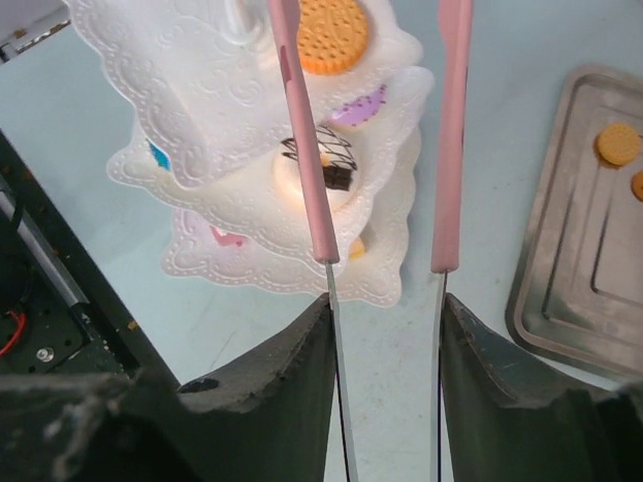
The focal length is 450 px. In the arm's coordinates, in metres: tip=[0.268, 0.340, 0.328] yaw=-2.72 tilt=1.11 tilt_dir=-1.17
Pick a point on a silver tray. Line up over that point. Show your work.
Silver tray: at (634, 296)
Where the gripper would land: (377, 335)
Offset right in the picture ≈ 0.279 m
Offset up in the picture ≈ 0.038 m
Picture right, in the arm's axes = (cos(yaw), sin(yaw)) = (cos(-2.72), sin(-2.72)) = (-0.912, -0.409)
Picture up, in the arm's axes = (-sin(yaw), cos(yaw)) = (0.409, -0.912)
Move = offset right × picture right + offset up × picture up = 0.279 × (-0.912, -0.409) + 0.038 × (0.409, -0.912) = (-0.239, -0.149) m
New position = tip + move = (0.268, 0.340) + (-0.239, -0.149) = (0.029, 0.191) m
Length of the move = √((-0.239)² + (-0.149)²) = 0.282 m
Lined up already (within 0.02 m)? 0.282 ≥ 0.02, so no
